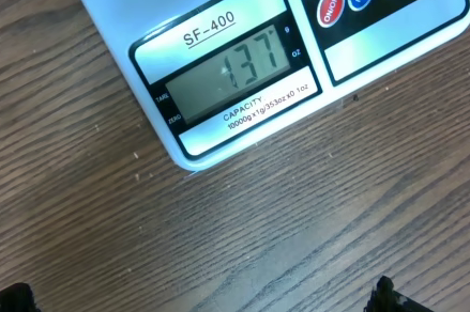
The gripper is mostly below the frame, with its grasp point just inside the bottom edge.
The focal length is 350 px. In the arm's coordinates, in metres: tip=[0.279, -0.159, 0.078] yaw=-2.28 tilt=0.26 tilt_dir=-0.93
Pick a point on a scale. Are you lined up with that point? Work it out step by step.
Scale: pixel (239, 58)
Spot straight below the gripper: (196, 212)
Gap right in the picture ≈ 0.017 m
Gap up in the picture ≈ 0.074 m
Picture right, in the arm's axes = (cos(yaw), sin(yaw)) = (cos(-2.28), sin(-2.28)) = (-0.651, -0.759)
Picture up, in the arm's axes = (-sin(yaw), cos(yaw)) = (0.759, -0.651)
Move = gap right * picture right + gap up * picture up = 0.017 * (-0.651, -0.759) + 0.074 * (0.759, -0.651) = (0.045, -0.061) m
New position = tip + move = (0.279, -0.159) + (0.045, -0.061) = (0.324, -0.220) m
Distance to move = sqrt(0.045^2 + (-0.061)^2) = 0.076 m
Lined up (within 0.02 m)? 0.076 >= 0.02, so no
